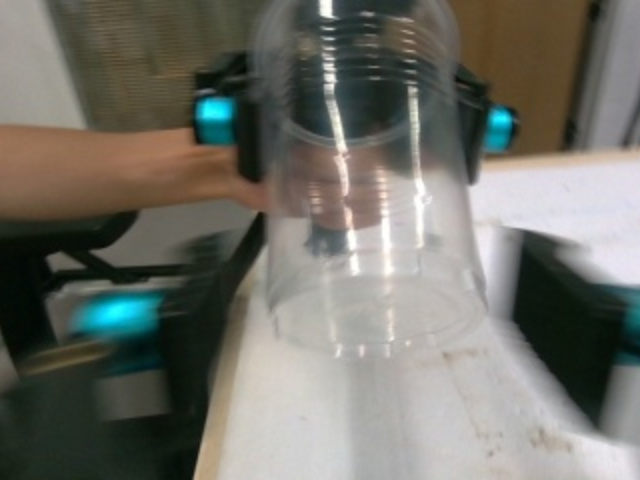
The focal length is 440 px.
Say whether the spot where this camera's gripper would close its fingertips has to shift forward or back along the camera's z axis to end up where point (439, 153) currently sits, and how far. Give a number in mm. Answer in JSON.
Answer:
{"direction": "back", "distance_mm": 22}

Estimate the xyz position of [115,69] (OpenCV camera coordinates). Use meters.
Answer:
(-1.104, -0.923, 2.339)

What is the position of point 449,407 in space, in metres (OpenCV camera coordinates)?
(0.075, 0.097, 0.252)

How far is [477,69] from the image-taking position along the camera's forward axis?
1739 mm

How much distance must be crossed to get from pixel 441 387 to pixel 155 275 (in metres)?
1.450

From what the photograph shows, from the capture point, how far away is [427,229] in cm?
8.4

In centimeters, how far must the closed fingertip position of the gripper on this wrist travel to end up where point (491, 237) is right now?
34.4

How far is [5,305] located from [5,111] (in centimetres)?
252.2

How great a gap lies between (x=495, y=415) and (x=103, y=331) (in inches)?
9.33

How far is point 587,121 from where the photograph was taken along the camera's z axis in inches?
71.36

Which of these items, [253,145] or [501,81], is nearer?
[253,145]

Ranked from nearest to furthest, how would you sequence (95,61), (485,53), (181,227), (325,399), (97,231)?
(325,399) < (97,231) < (485,53) < (181,227) < (95,61)

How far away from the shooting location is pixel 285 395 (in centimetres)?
27.1

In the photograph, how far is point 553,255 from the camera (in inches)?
3.40

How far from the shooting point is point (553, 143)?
6.140 ft

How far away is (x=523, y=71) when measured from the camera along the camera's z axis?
1735 millimetres

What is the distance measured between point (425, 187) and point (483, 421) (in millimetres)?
203

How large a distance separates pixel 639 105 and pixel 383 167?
133.1 cm

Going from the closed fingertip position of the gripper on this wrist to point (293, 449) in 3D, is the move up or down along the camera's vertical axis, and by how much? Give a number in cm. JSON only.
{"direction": "down", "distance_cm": 10.8}

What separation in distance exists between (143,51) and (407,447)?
2548 millimetres

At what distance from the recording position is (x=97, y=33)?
224.3 centimetres

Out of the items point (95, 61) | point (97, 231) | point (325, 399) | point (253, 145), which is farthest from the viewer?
point (95, 61)

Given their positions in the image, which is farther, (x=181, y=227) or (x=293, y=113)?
(x=181, y=227)

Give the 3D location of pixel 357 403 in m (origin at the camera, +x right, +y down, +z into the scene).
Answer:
(0.022, 0.098, 0.261)

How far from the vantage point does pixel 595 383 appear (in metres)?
0.073

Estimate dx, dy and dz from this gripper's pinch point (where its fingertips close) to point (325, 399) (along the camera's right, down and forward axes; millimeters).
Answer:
(-7, 91, 153)
